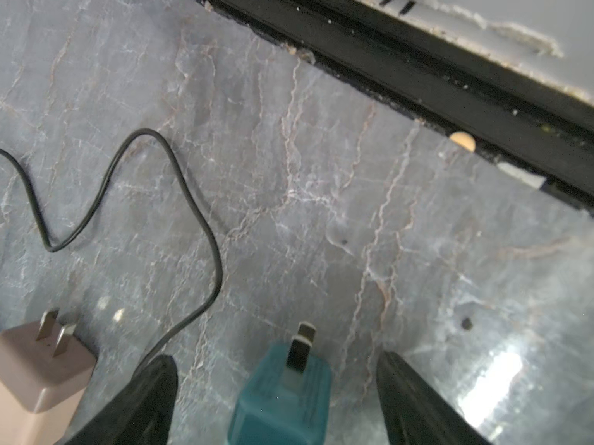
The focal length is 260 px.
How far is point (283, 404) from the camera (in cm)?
7.8
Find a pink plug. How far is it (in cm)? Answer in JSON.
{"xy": [33, 381], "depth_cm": 11.3}
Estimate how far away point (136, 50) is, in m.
0.14
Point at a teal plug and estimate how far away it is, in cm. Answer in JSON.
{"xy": [278, 401], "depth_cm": 7.8}
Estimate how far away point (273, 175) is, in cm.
11.6
